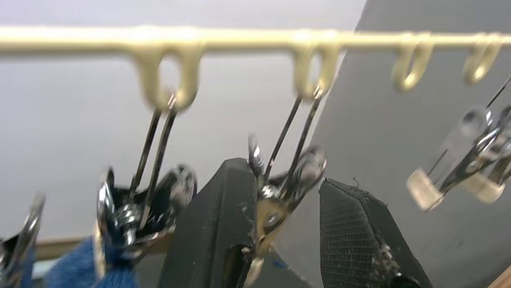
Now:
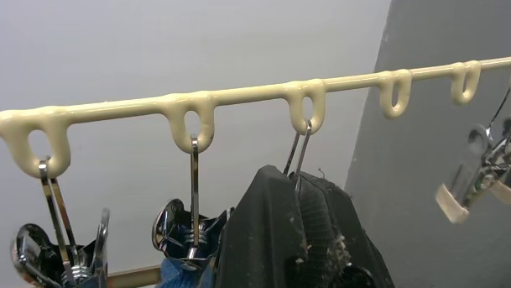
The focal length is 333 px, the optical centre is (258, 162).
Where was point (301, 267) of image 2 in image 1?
on the gripper
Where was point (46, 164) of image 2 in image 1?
moved
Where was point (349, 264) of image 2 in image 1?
on the gripper
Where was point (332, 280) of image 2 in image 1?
on the gripper
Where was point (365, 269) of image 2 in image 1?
on the gripper
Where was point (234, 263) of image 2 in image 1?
on the gripper
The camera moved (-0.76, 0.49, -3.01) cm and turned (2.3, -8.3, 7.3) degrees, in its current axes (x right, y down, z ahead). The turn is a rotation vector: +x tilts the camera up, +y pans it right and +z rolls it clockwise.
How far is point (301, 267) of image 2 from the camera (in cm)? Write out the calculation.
Same point in image 1: it moves with the camera, so can't triangulate
Depth ≈ 6.5 cm
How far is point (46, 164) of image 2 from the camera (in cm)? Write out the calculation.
Same point in image 1: it moved, so can't triangulate
Depth ≈ 11.1 cm
